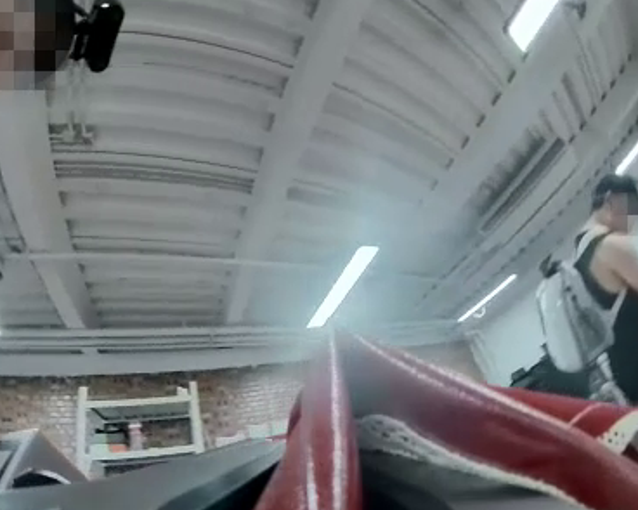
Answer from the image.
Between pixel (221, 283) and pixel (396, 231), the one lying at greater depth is pixel (396, 231).
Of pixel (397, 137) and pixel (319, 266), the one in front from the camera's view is pixel (397, 137).
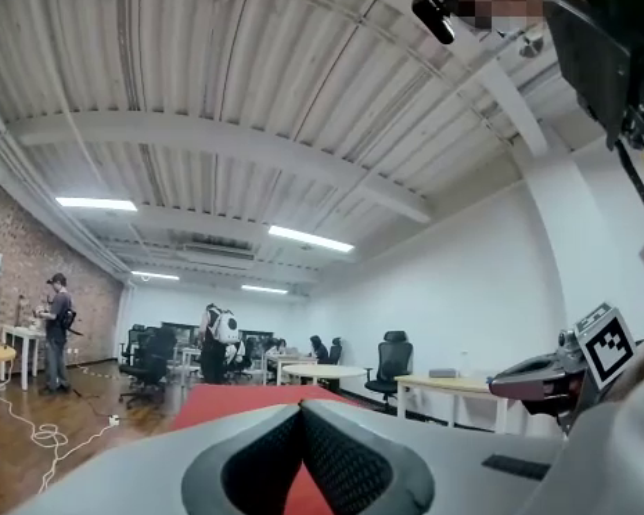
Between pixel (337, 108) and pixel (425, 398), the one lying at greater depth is pixel (425, 398).
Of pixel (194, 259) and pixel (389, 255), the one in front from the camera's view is pixel (389, 255).
